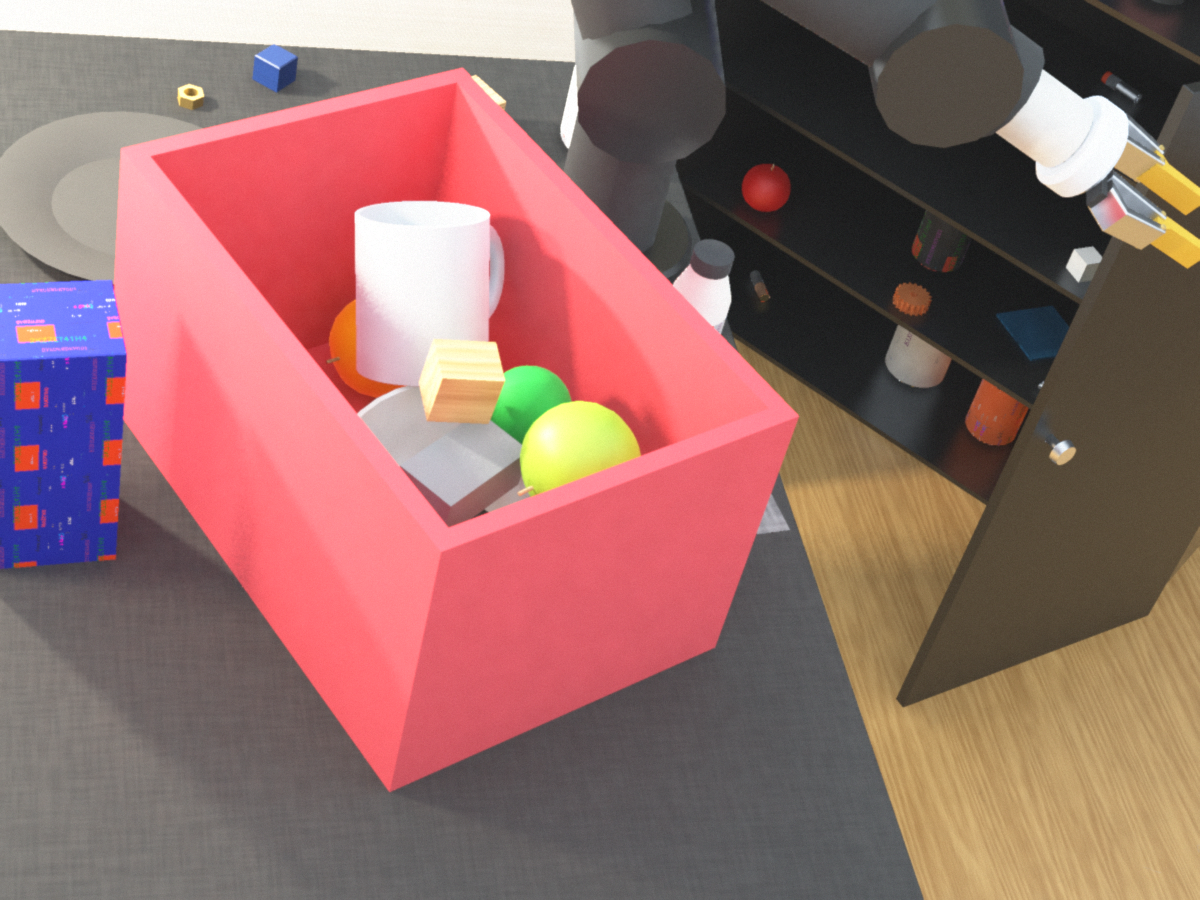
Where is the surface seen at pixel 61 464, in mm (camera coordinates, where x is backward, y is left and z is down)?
(-1308, 334, 9)

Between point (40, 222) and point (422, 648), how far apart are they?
1.897ft

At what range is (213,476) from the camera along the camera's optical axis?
1.374 meters

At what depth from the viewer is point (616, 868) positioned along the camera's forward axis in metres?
1.289

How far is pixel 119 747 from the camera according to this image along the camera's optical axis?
1.280 metres

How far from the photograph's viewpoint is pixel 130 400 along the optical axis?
1454mm

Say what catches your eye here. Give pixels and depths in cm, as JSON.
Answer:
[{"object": "block", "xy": [466, 470], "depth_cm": 130.3}, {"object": "nut", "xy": [190, 97], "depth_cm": 173.6}]

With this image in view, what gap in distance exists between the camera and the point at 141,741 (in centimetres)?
128.6

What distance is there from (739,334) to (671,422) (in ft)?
4.828

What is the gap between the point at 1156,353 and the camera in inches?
83.96

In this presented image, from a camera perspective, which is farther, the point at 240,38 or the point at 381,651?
the point at 240,38

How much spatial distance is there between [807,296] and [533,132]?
1.158m

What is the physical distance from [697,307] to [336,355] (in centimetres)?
26.4

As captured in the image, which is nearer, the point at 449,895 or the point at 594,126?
the point at 449,895

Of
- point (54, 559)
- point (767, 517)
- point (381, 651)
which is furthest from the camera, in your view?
point (767, 517)

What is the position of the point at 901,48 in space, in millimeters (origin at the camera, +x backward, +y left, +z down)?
(-1537, -220, -293)

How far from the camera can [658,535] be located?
4.194 feet

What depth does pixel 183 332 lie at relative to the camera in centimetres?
134.3
